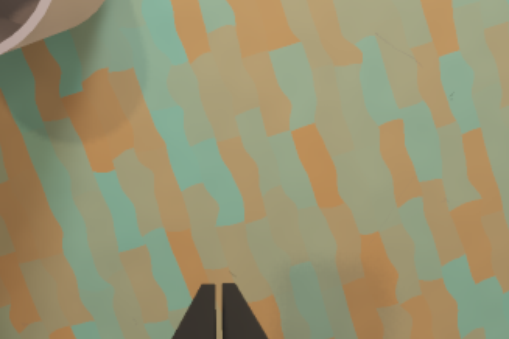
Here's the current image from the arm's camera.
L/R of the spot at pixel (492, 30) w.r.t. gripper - Right.
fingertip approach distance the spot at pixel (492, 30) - 21 cm.
